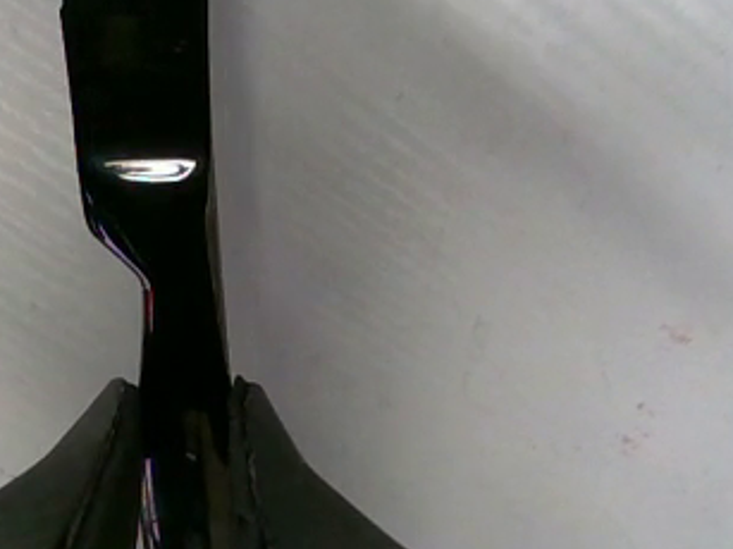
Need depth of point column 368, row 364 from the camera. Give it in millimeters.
169 mm
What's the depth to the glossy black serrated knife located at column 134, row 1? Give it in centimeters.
11.1 cm
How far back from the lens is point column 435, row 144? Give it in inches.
6.1 in
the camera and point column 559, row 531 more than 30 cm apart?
No
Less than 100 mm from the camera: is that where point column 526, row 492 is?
No
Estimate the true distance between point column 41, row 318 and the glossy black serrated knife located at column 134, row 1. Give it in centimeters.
7.5 cm
